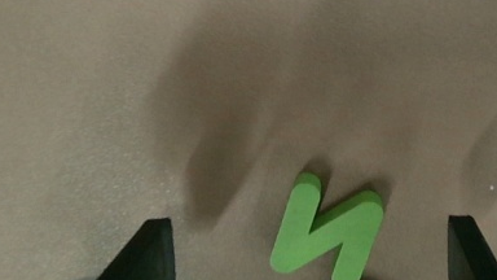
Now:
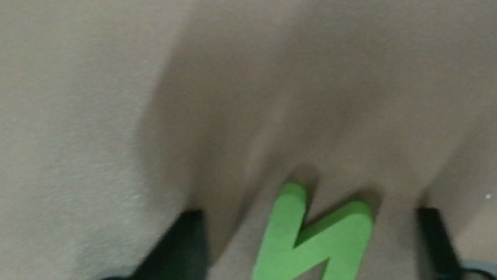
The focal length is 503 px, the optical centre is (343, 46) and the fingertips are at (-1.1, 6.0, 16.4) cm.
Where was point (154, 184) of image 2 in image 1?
[178, 172]
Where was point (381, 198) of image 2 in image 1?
[391, 188]
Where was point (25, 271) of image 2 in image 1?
[59, 251]
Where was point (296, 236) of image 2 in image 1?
[311, 223]
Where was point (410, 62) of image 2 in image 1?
[420, 61]
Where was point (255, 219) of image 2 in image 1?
[273, 206]
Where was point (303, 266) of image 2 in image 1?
[317, 251]
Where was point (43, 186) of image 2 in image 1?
[76, 172]
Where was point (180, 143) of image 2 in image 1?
[201, 134]
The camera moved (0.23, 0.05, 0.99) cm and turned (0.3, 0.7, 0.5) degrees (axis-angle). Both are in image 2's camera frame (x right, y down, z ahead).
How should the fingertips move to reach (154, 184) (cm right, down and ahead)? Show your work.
Match in image 1: (178, 172)
Lens distortion: small
Corrected for the turn = (178, 172) rotated by (-0.3, -0.7, -0.5) degrees = (172, 177)
Parallax in x = 172 - 154 = 18 px
Pixels from centre = 172 - 343 = -171 px
Depth = (focal length * move right - pixels from centre * move ahead) / parallax = (503 * 0.23 - (-171) * 0.99) / 18 = (115.69 - (-169.29)) / 18 = 284.98 / 18 = 15.8 cm
Right of the camera = (x - centre x) * depth / focal length = (154 - 343) * 15.8 / 503 = -5.9 cm
Down from the camera = (y - centre y) * depth / focal length = (184 - 46) * 15.8 / 503 = 4.3 cm
Offset = (right, down, depth) - fingertips = (-5.9, 4.3, 15.8) - (-1.1, 6.0, 16.4) = (-4.8, -1.7, -0.6) cm
Between the fingers? maybe
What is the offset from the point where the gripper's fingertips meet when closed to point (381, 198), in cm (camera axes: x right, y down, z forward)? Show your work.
Match in image 1: (391, 188)
Lens distortion: small
Corrected for the turn = (391, 188) rotated by (-0.3, -0.7, -0.5) degrees = (386, 190)
Parallax in y = 190 - 198 = -8 px, too small to triangulate
Estimated depth ~ 15.2 cm
Right of the camera = (x - centre x) * depth / focal length = (381 - 343) * 15.2 / 503 = 1.1 cm
Down from the camera = (y - centre y) * depth / focal length = (198 - 46) * 15.2 / 503 = 4.6 cm
Offset = (right, down, depth) - fingertips = (1.1, 4.6, 15.2) - (-1.1, 6.0, 16.4) = (2.2, -1.4, -1.2) cm
Between the fingers? maybe
